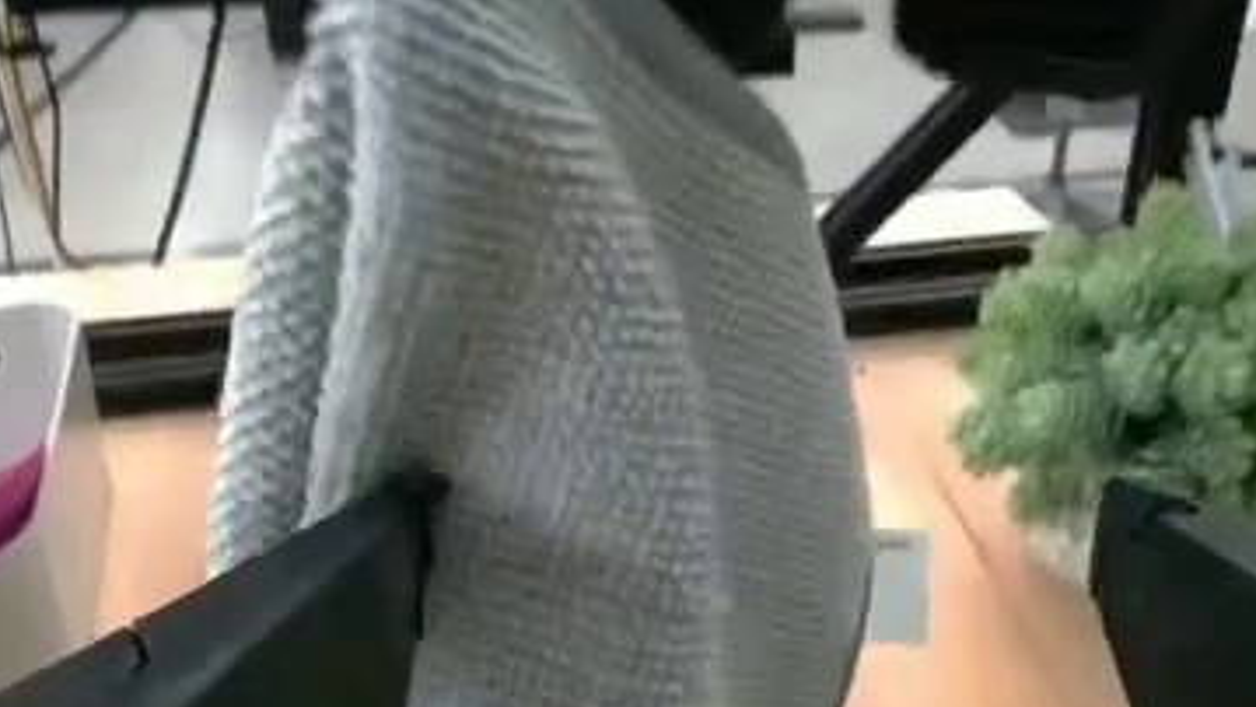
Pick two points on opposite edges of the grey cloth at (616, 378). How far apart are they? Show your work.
Actual size ≈ 6.1 cm
Opposite edges: (229, 378), (844, 378)
Size in the image = 844 − 229 = 615 px
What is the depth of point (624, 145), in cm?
9.9
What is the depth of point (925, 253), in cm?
64.6
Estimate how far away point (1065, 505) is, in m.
0.39
